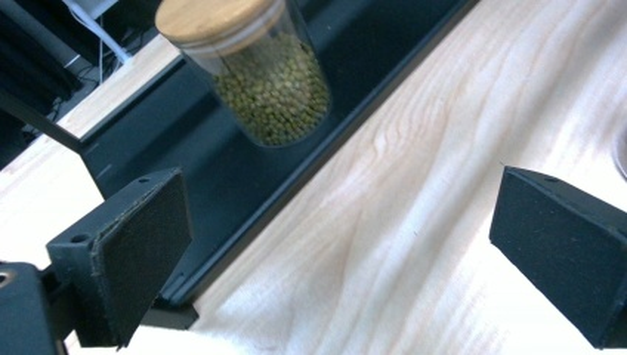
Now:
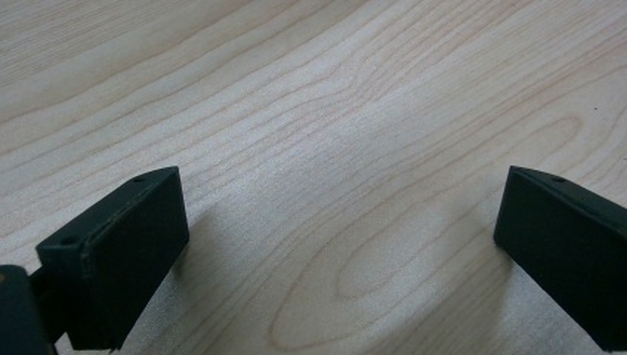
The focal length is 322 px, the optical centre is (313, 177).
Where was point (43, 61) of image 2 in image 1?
out of view
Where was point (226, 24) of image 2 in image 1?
out of view
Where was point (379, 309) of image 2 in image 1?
out of view
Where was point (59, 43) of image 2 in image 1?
out of view
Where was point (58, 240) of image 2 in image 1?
on the gripper
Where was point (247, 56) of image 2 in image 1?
out of view
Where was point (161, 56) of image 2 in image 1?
out of view
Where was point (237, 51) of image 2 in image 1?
out of view
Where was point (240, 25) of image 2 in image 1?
out of view
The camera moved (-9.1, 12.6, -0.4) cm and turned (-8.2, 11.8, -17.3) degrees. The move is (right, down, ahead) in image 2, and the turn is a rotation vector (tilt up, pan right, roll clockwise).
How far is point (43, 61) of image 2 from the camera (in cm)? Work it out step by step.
In image 1: out of view, so can't triangulate
Depth ≈ 8.8 cm
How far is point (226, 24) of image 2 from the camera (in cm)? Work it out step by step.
In image 1: out of view, so can't triangulate
Depth ≈ 9.4 cm
